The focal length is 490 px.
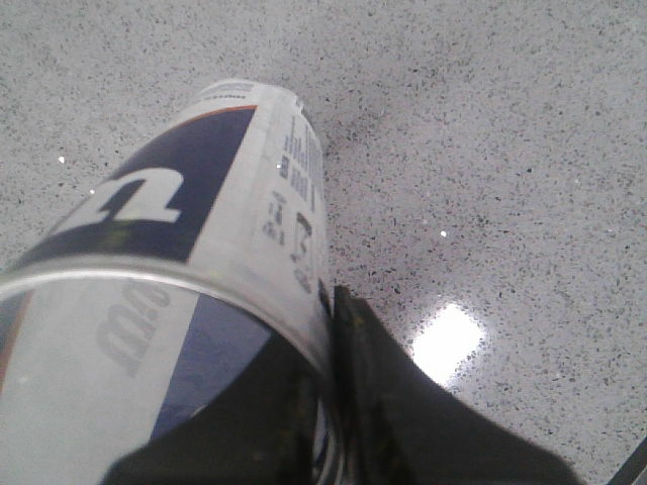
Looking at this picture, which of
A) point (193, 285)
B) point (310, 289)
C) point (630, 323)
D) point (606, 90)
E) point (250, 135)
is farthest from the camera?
point (606, 90)

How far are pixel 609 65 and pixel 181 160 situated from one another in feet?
0.987

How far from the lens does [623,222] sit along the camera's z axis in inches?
11.89

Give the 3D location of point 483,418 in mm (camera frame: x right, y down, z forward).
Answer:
(23, 28, 72)

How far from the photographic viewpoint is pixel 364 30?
0.336 m

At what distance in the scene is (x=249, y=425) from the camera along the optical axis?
0.225ft

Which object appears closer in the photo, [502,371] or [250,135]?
[250,135]

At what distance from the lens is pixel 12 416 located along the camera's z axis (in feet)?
0.401

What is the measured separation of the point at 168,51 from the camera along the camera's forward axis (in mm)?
344

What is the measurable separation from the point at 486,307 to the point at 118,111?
271mm

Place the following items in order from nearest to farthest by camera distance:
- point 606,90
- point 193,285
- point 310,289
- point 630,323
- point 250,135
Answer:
point 193,285 < point 310,289 < point 250,135 < point 630,323 < point 606,90

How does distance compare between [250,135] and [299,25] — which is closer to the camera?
[250,135]

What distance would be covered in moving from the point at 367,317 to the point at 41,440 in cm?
8.7

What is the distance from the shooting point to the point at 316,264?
5.06 inches

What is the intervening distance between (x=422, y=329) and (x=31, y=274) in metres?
0.240

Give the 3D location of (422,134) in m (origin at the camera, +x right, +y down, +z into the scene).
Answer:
(0.063, -0.055, 0.320)

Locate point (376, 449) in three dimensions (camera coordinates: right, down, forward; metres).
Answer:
(0.007, 0.033, 0.072)

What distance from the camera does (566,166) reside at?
0.311 meters

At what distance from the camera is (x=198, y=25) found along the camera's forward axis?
13.61 inches

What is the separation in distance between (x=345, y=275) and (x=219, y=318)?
0.173 meters

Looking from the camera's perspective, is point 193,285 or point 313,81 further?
point 313,81

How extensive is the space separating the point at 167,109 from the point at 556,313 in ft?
0.915

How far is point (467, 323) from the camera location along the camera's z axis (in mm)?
298
